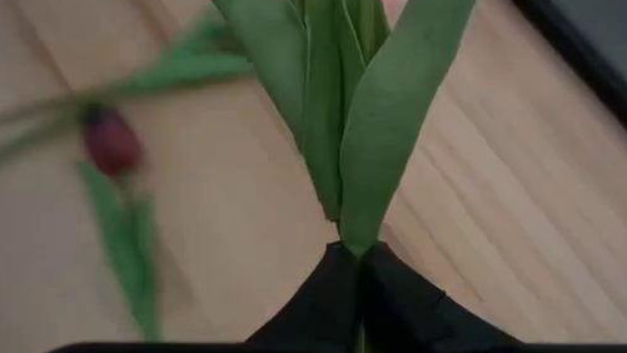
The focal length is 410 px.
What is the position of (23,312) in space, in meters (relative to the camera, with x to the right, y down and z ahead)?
(-0.169, 0.079, 0.234)

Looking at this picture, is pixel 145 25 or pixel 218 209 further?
pixel 145 25

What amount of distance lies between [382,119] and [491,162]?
0.27 metres

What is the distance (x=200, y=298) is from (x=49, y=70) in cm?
19.6

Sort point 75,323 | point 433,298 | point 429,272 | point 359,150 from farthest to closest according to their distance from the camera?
point 429,272, point 75,323, point 359,150, point 433,298

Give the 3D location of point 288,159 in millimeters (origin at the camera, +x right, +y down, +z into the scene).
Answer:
(-18, -12, 296)

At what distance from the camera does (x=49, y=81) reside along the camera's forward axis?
0.29 metres

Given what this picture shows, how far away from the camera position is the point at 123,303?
24.4cm

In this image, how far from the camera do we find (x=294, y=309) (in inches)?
2.62

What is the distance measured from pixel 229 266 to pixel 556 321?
9.23 inches

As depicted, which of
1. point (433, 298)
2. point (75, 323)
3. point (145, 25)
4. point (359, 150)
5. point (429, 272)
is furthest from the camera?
point (145, 25)

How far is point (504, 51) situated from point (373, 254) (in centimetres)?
34.6

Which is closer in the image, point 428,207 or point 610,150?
point 428,207

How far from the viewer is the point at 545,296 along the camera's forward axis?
0.29 meters

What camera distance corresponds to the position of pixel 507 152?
0.33 meters

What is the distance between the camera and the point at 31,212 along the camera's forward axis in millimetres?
255

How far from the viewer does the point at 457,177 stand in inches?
12.33

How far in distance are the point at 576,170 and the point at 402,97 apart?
319mm

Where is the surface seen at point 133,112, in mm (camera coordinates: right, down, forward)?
(-128, -46, 290)

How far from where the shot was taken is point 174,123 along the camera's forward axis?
0.959 ft

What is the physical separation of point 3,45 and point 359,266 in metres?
0.33

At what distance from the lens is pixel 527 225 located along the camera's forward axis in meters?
0.31

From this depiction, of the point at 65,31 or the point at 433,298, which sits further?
the point at 65,31
